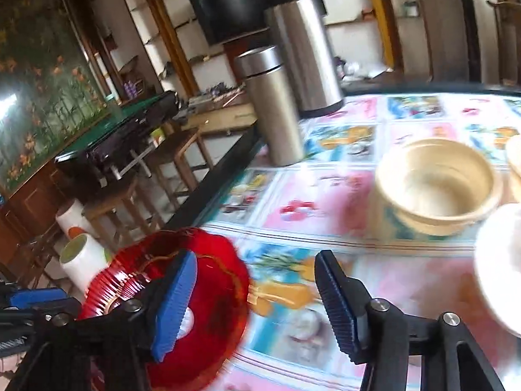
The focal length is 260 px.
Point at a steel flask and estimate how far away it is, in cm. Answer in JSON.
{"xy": [273, 107], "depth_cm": 36.5}
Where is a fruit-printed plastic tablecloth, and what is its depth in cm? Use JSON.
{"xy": [310, 318], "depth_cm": 20.3}
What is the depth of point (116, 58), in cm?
287.7
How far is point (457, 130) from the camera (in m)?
0.329
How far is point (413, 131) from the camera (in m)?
0.371
